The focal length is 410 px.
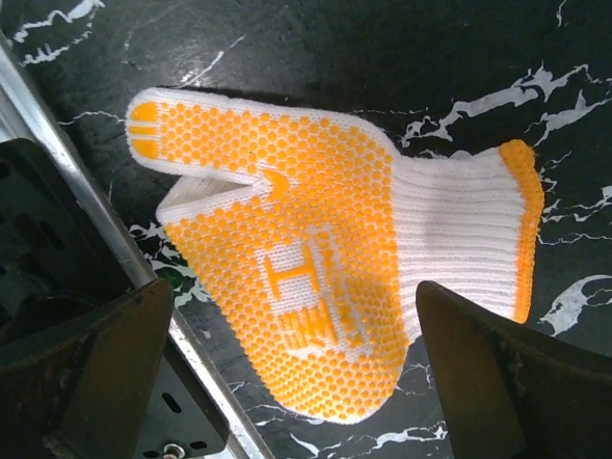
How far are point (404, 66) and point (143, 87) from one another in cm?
10.3

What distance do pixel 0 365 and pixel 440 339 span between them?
112 mm

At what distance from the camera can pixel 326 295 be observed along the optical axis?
0.496 ft

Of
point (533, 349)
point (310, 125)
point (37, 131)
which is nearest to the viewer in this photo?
point (533, 349)

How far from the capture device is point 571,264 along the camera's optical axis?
0.175 m

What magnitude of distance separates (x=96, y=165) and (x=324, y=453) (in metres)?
0.204

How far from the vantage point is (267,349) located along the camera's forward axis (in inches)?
6.27

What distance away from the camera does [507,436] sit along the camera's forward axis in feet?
0.282

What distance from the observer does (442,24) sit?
144 mm

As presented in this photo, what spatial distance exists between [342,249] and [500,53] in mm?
90

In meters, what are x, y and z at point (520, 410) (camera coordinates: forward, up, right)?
(0.081, -0.036, 0.043)

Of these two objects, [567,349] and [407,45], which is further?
[407,45]

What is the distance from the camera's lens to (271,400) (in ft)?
0.747

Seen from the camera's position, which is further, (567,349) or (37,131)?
(37,131)

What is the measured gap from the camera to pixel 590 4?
5.42 inches

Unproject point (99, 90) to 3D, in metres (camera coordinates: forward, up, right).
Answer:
(0.167, 0.058, -0.086)

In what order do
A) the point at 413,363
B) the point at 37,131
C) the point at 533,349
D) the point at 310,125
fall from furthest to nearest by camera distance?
the point at 413,363 → the point at 37,131 → the point at 310,125 → the point at 533,349

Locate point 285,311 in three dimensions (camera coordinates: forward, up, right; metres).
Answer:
(0.152, -0.031, -0.008)

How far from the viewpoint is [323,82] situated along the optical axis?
0.156 m

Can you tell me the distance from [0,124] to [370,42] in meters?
0.161

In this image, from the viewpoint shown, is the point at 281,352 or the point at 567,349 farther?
the point at 281,352

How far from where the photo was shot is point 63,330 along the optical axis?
93 millimetres

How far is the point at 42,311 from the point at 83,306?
1.7cm
